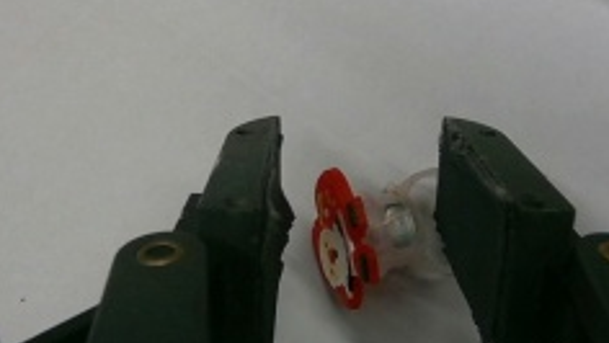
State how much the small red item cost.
I can't tell its price from the photo.

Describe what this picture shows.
Two dark gripper jaws are open around a small red item with a cartoon-like face and a clear plastic part, on a plain pale surface.

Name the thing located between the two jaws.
a small red cartoon-face trinket with a clear plastic part

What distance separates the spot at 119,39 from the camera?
15.1 cm

